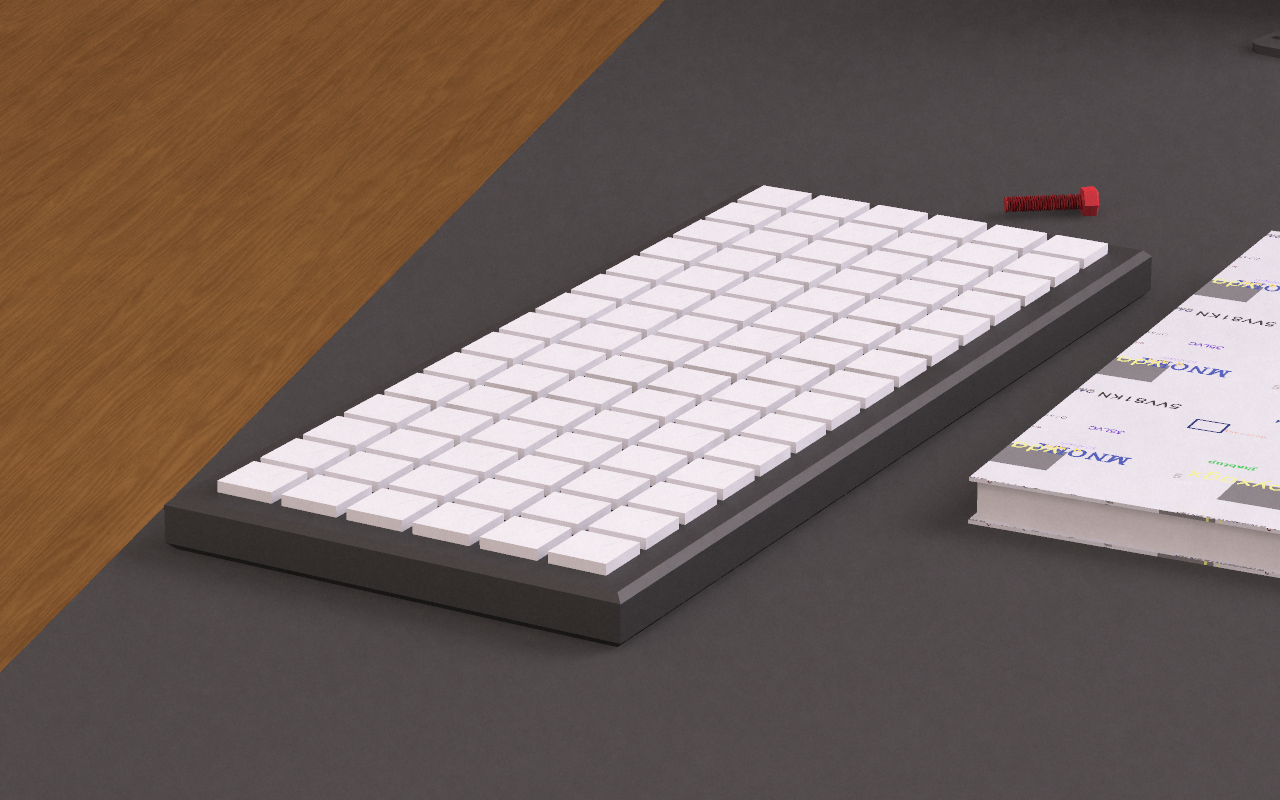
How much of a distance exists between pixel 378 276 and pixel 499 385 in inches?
96.68

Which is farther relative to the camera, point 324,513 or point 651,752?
point 324,513

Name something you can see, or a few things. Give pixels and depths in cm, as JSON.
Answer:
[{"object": "bolt", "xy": [1056, 202], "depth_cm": 145.0}]

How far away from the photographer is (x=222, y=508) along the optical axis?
118.7 cm

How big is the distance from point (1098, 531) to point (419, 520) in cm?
17.0

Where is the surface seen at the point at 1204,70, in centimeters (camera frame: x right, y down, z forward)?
(18.7, -10.9, 160.2)

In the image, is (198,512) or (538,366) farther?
(538,366)

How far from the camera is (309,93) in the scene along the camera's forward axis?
4181mm

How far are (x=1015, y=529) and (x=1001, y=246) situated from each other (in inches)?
7.10

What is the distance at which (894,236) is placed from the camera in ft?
4.537

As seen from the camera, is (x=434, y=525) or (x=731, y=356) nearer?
(x=434, y=525)

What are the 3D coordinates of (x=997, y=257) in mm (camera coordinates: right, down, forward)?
(100, -40, 1361)

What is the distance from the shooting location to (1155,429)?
124.2 centimetres

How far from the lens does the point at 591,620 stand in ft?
3.734

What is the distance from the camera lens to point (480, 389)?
1258mm

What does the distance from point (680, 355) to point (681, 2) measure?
419 mm

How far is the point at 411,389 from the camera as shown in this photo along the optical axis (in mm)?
1258

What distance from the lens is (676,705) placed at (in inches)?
43.57
